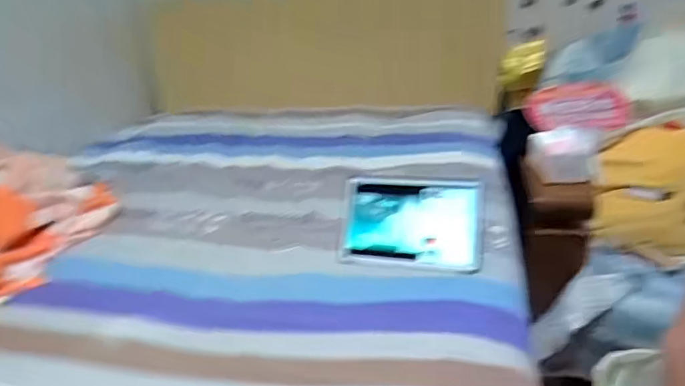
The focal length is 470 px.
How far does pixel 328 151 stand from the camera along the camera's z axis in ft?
4.35

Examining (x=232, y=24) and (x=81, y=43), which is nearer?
(x=232, y=24)

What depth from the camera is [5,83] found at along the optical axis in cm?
178.1

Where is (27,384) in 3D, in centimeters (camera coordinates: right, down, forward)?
(-42.5, 25.8, 63.9)

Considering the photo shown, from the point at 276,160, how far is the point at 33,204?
57.6cm

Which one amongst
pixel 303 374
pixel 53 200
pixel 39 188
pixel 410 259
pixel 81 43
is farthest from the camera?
pixel 81 43

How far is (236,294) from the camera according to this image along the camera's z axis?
2.652 feet

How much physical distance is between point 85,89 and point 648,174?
1.75 m

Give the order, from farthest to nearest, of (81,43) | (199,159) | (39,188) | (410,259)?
(81,43)
(199,159)
(39,188)
(410,259)

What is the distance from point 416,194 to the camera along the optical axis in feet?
2.82

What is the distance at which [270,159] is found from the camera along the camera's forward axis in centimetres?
132.8

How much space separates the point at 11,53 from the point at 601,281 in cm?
199.8

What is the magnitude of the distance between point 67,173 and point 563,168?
112.3 cm

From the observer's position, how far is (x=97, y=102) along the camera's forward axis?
171.5 cm

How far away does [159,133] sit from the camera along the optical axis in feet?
5.20

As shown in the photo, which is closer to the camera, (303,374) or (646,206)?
(303,374)

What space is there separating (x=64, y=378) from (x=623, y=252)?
1151mm

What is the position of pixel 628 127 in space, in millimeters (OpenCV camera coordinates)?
(729, -168, 1211)

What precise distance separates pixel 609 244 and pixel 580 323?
0.931 ft

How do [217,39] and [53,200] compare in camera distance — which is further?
[217,39]

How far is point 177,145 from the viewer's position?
1.48 meters

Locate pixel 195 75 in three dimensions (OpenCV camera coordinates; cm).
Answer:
(-41.1, -33.1, 133.3)

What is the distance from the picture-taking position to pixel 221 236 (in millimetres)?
941
